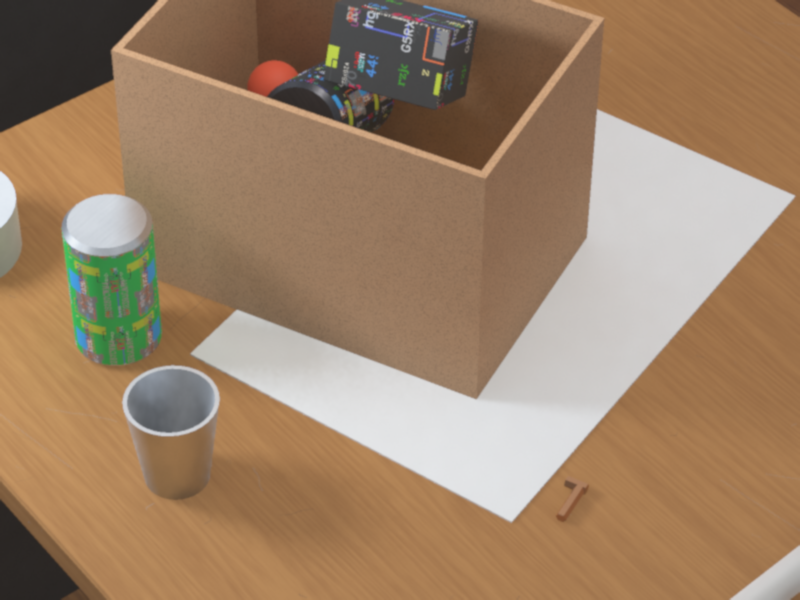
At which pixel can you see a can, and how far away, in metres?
(112,279), 1.822 metres

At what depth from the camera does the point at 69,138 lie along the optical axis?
207.7 centimetres

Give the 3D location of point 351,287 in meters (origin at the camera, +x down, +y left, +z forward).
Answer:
(-0.009, 0.036, 1.851)

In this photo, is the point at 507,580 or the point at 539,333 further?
the point at 539,333

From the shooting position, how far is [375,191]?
5.813 feet

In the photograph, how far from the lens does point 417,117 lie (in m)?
1.988

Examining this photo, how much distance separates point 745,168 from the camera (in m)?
2.056

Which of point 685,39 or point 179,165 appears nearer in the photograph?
point 179,165

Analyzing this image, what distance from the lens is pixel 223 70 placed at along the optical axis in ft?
6.492

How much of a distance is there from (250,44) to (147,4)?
33.7cm

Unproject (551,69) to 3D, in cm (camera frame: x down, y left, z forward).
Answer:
(-17.4, -11.4, 188.8)

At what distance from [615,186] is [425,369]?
0.269m

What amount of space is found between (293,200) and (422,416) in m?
0.187

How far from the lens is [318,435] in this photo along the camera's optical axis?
1841mm

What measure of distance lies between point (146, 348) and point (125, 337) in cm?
2.6

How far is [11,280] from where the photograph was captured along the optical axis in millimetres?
1956

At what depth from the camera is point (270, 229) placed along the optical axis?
1.852 meters

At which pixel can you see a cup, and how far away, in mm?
(173, 428), 1812 mm
